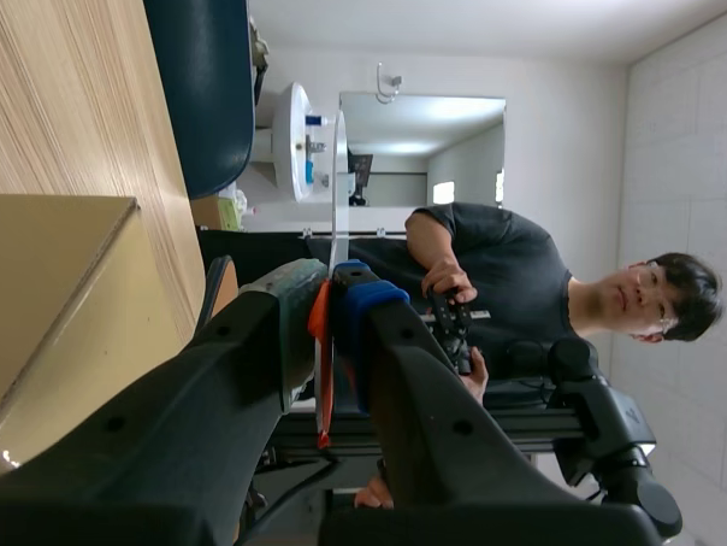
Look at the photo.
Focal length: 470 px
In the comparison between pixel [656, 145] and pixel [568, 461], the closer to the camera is pixel [568, 461].
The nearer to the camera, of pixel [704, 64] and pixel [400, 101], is pixel [704, 64].
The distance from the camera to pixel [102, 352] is 15 centimetres.
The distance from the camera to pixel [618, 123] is 252 centimetres.
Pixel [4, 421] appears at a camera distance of 11 centimetres.
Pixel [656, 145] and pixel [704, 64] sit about 41 centimetres from each other.
